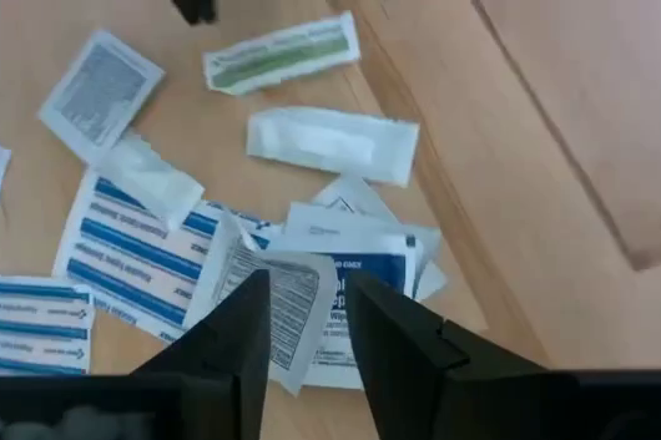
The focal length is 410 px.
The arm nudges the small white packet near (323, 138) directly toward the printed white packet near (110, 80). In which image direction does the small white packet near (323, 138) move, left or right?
left

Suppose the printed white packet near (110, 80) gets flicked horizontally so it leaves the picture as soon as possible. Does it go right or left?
left

